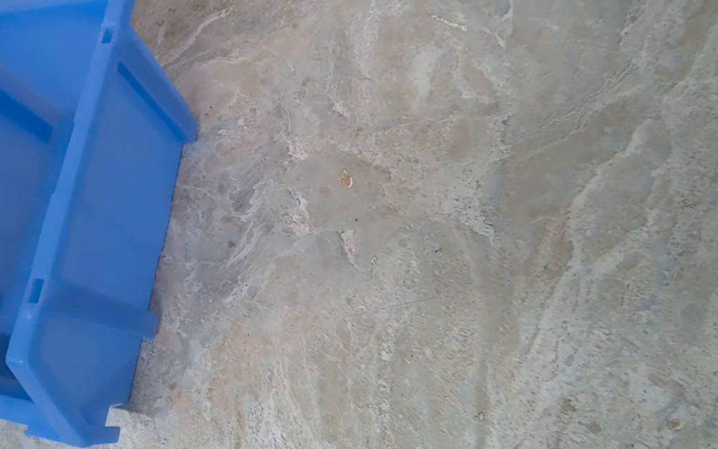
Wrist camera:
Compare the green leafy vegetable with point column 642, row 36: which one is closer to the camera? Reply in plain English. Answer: I can't answer that: there isn't a green leafy vegetable in the photo.
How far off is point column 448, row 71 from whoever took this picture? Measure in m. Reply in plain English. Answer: The distance between the lens and point column 448, row 71 is 0.333 m.
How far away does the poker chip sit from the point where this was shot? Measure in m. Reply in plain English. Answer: I can't answer that: there isn't a poker chip in the photo.
